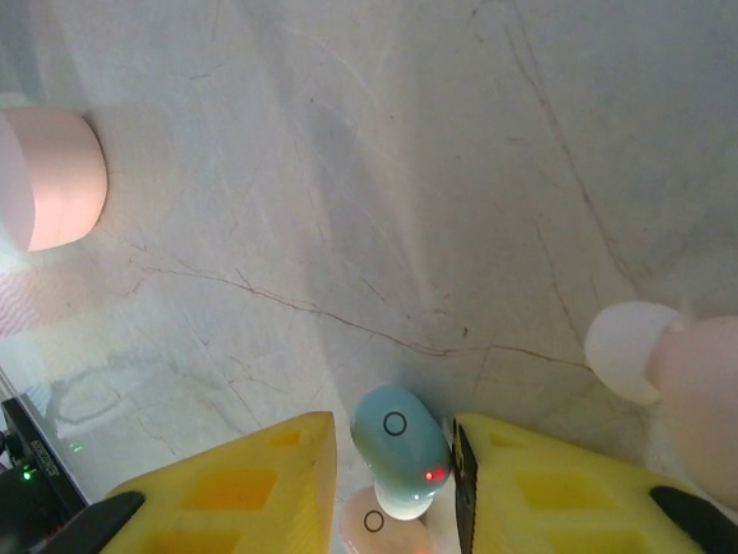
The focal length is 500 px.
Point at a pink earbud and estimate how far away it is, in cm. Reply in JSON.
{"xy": [370, 530], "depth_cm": 10.1}
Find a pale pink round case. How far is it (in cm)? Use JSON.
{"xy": [47, 178], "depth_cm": 15.5}
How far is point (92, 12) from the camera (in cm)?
15.0
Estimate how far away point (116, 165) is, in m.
0.17
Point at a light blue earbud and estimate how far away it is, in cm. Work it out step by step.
Pixel: (399, 443)
Endpoints: (378, 388), (428, 508)
Span in the image = √((428 − 378)² + (508 − 388)²) = 130 px
Physical span ≈ 2.5 cm
Depth = focal length × physical span / span in the image = 500 × 2.5 / 130 = 9.6 cm
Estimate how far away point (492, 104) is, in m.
0.07
